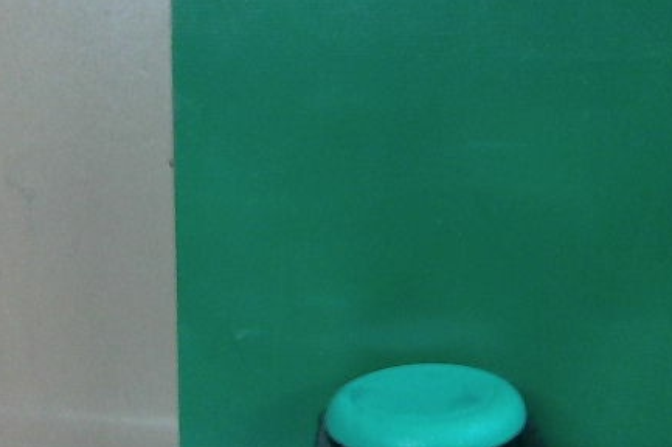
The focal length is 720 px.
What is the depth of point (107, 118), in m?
0.241
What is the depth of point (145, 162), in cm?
24.1
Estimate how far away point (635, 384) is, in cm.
16.3
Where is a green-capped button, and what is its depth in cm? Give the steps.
Pixel: (426, 421)
Opposite edges: (326, 422), (523, 422)
Apparent size = 523 - 326 = 197 px
Real size ≈ 4.0 cm
Depth = focal length * real size / apparent size = 720 * 4.0 / 197 = 14.6 cm
